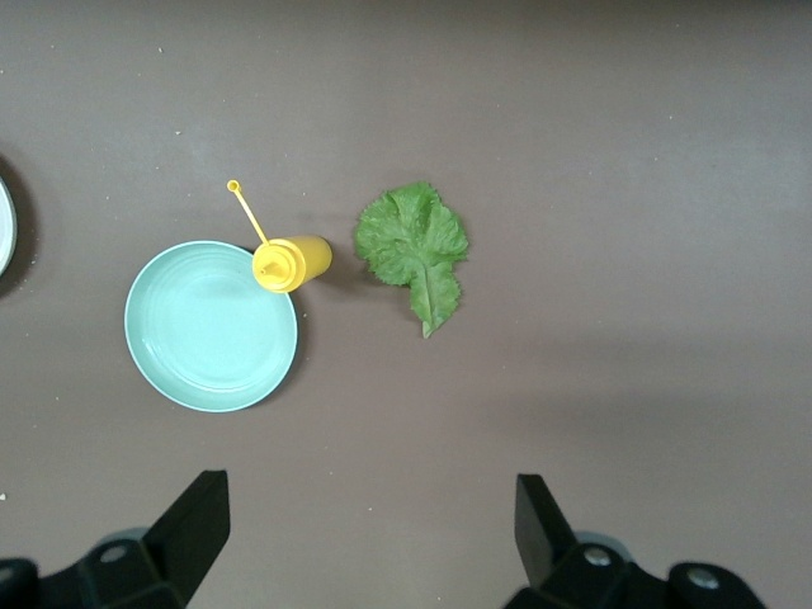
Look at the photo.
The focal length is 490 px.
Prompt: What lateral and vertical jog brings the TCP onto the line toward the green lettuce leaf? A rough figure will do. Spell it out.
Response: one inch right, four inches up

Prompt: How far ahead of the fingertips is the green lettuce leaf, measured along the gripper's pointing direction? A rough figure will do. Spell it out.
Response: sixteen inches

